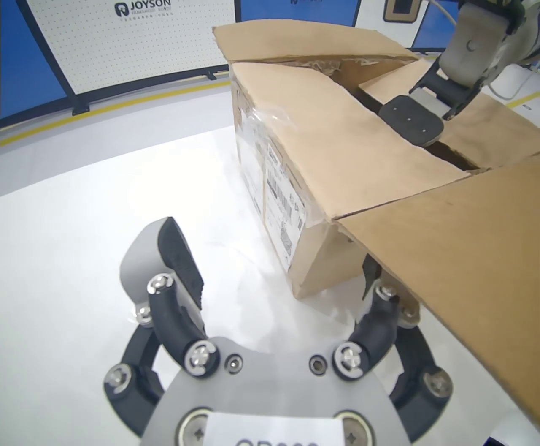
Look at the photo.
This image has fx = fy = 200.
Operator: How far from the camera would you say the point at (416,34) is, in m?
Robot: 2.82
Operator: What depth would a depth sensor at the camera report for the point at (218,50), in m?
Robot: 1.88
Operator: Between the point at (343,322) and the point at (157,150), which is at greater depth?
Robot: point at (157,150)
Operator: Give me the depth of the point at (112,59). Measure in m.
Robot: 1.51
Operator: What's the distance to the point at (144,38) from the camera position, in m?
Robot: 1.52
